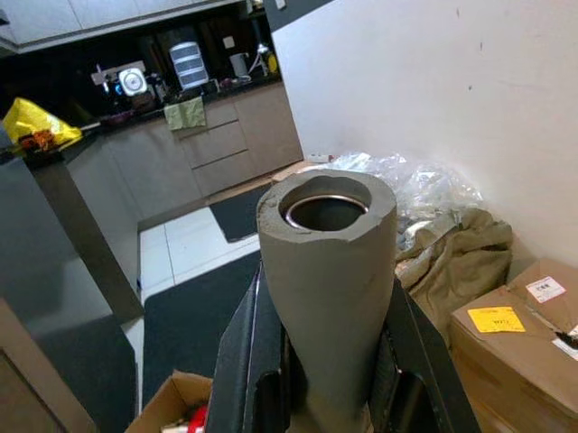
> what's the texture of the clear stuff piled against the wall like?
crinkled and shiny
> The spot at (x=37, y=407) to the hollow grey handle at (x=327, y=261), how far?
Estimated: 106.5cm.
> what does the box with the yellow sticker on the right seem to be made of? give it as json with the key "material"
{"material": "cardboard"}
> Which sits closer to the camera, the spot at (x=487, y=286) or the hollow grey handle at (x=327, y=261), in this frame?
The hollow grey handle at (x=327, y=261) is closer to the camera.
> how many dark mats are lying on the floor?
two
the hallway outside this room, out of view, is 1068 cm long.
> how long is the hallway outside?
the hallway outside is 1068 cm long.
